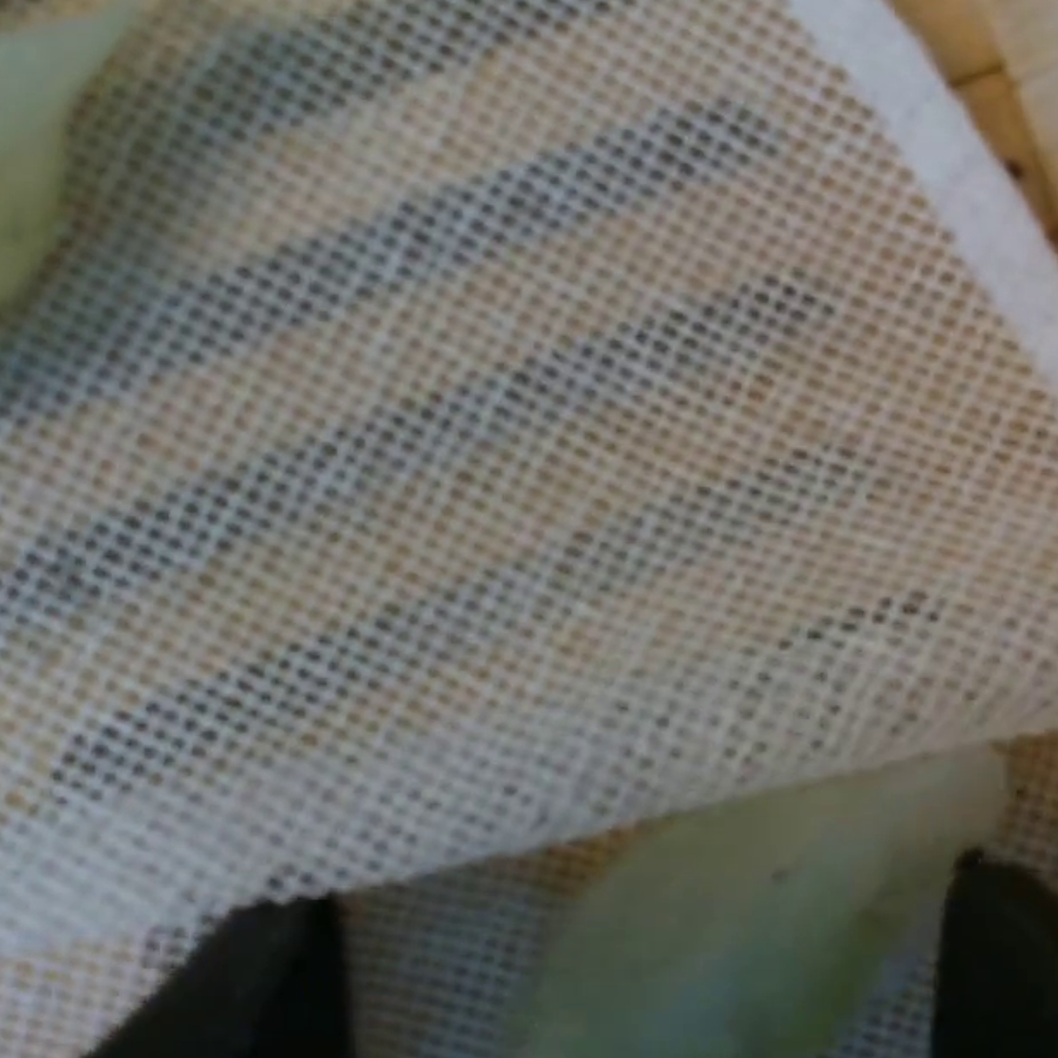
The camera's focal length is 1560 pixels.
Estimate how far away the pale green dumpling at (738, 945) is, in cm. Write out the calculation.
Physical size ≈ 2.2 cm
Endpoints: (630, 836), (835, 1043)
Size in pixels = √((835 - 630)² + (1043 - 836)²) = 291 px
Depth = focal length · physical size / size in pixels = 1560 · 2.2 / 291 = 11.8 cm
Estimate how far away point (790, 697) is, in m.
0.118
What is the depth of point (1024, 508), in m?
0.119
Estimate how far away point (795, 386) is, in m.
0.118
